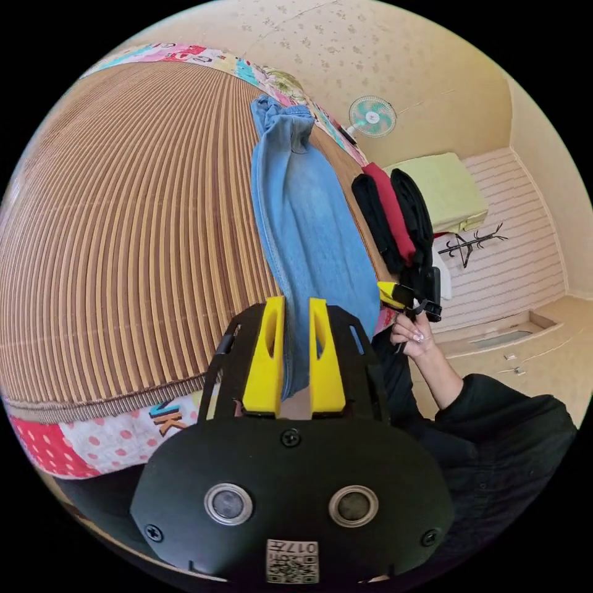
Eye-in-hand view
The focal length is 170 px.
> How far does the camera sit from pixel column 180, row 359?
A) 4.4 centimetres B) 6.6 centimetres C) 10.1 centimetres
C
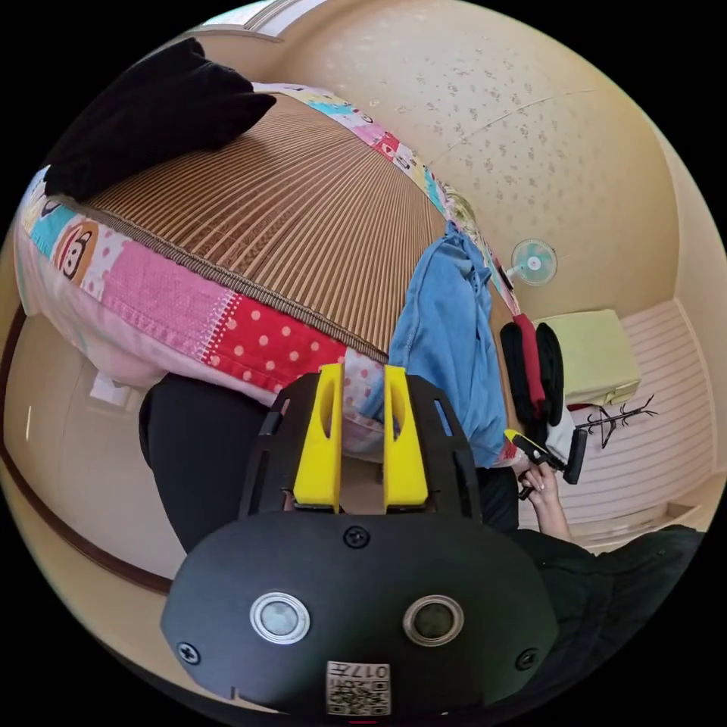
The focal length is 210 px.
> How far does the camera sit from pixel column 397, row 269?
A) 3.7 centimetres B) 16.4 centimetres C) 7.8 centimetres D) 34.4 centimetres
D
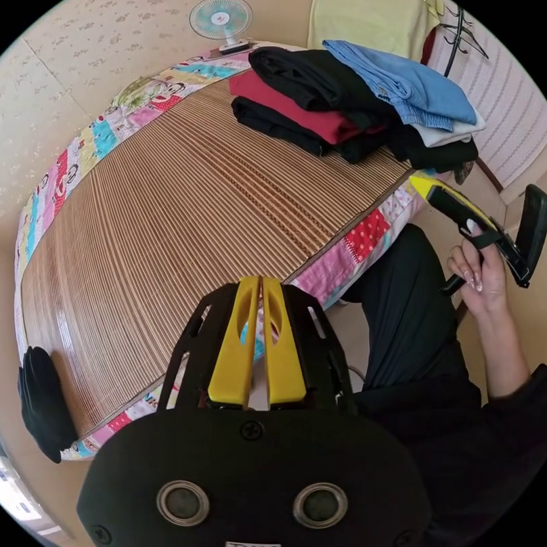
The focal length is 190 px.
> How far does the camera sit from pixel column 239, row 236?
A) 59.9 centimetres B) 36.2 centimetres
B
